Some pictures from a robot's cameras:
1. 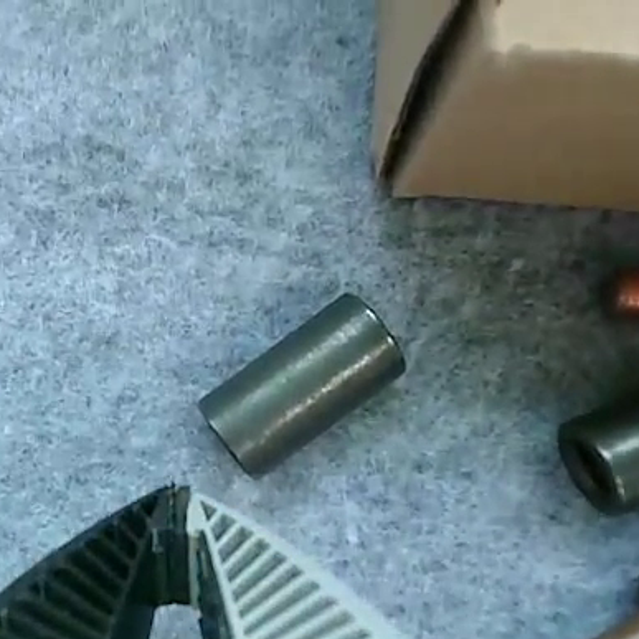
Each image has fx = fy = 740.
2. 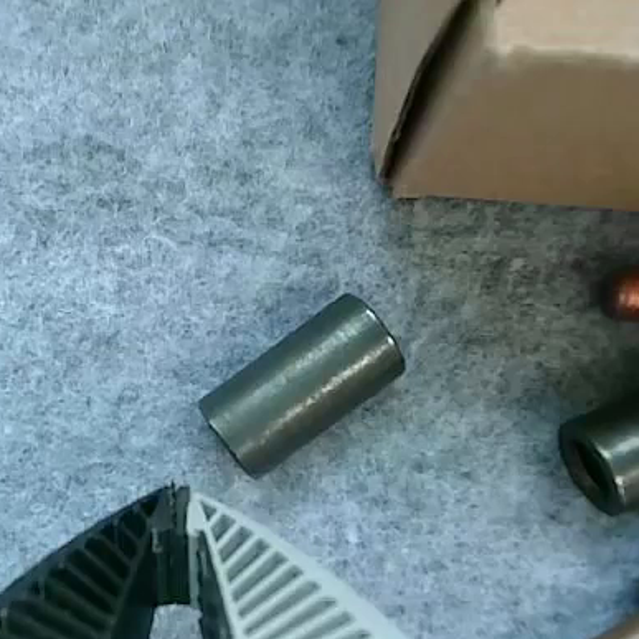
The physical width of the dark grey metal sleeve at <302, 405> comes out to 1.7 centimetres.
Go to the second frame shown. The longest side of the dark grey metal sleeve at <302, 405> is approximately 3.3 centimetres.
